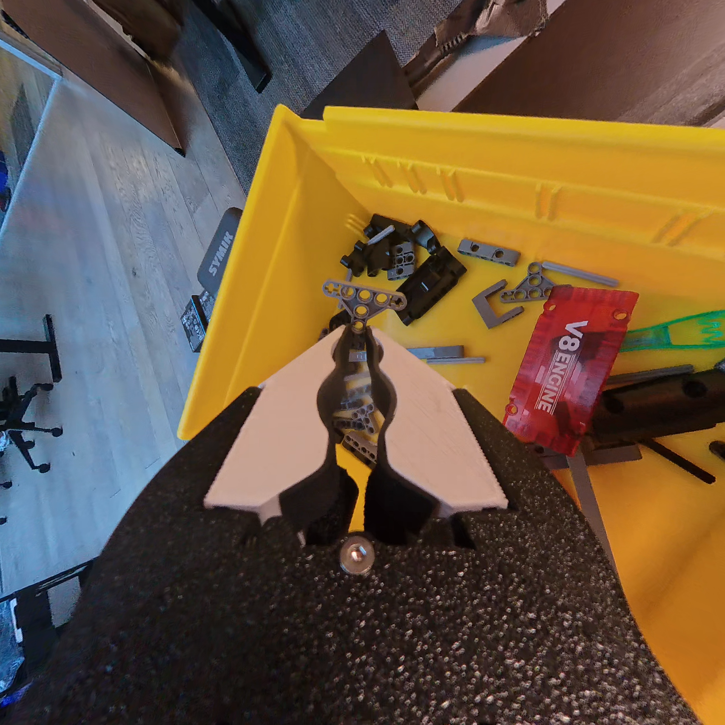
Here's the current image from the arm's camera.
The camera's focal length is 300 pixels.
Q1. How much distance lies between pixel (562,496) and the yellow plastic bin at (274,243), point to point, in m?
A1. The yellow plastic bin at (274,243) lies at a distance from pixel (562,496) of about 0.195 metres.

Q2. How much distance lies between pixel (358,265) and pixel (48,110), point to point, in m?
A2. Pixel (48,110) lies at a distance from pixel (358,265) of about 4.024 metres.

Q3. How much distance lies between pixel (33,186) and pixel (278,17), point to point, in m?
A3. Pixel (278,17) lies at a distance from pixel (33,186) of about 3.006 metres.

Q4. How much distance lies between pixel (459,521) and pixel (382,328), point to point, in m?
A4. Pixel (382,328) lies at a distance from pixel (459,521) of about 0.189 metres.

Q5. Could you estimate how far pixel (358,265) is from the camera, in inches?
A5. The camera sees pixel (358,265) at a depth of 9.5 inches.

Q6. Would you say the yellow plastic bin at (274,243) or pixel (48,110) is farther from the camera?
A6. Looking at the yellow plastic bin at (274,243) and pixel (48,110), the one further back is pixel (48,110).

